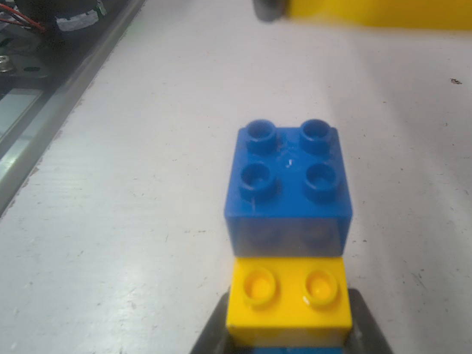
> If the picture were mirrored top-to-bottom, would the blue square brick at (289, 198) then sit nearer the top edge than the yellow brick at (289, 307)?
No
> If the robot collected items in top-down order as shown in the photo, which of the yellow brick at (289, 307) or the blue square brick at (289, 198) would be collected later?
The yellow brick
